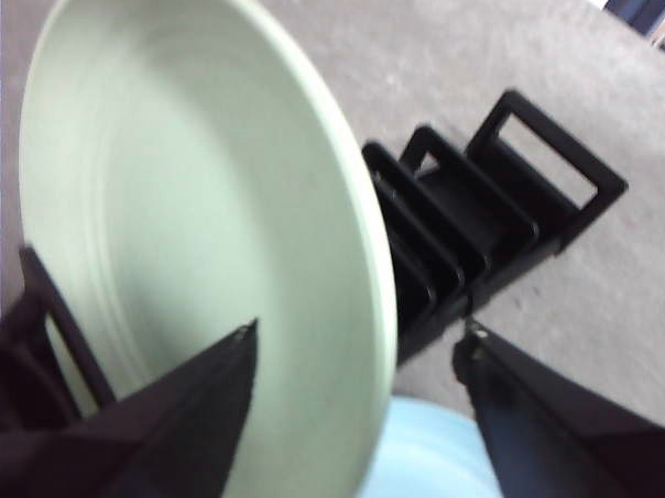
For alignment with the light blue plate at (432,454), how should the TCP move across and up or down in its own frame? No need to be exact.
Shift 0.04m right and 0.14m down.

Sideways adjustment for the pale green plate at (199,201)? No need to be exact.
Approximately 0.06m left.

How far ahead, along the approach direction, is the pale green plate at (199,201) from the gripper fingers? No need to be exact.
Approx. 0.07m.

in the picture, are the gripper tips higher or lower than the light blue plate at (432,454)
The gripper tips are higher in the picture.

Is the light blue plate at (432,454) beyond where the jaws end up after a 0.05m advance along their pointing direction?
Yes.

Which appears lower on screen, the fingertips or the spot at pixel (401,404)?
In the shot, the spot at pixel (401,404) appears lower than the fingertips.

